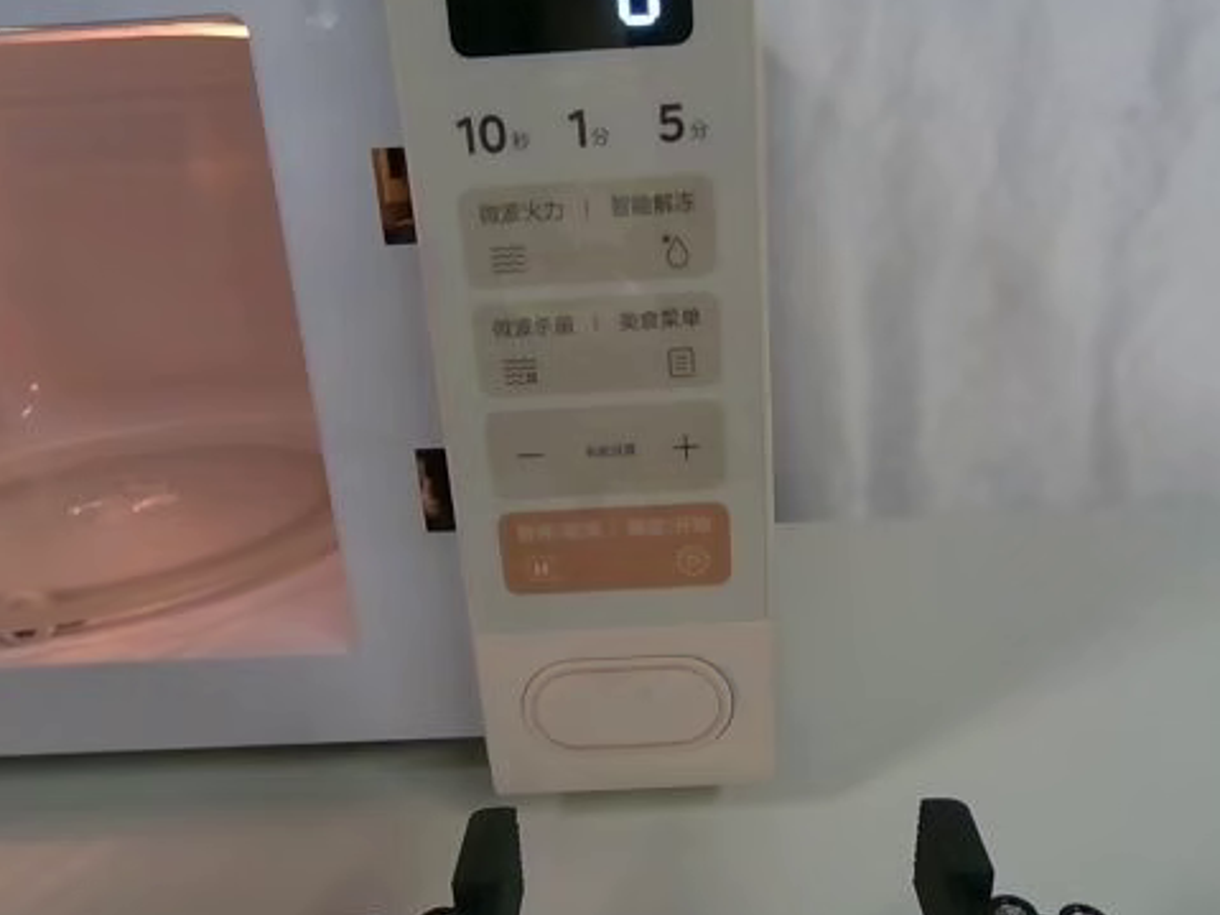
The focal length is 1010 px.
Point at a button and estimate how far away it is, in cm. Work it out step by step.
Location: (653, 699)
Edge pixels: (523, 703), (732, 703)
Span in the image = 732 - 523 = 209 px
Real span ≈ 5.6 cm
Depth = focal length * real span / span in the image = 1010 * 5.6 / 209 = 27.1 cm
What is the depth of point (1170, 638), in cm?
37.6
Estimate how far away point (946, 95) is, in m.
0.498
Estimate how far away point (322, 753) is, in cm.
32.6
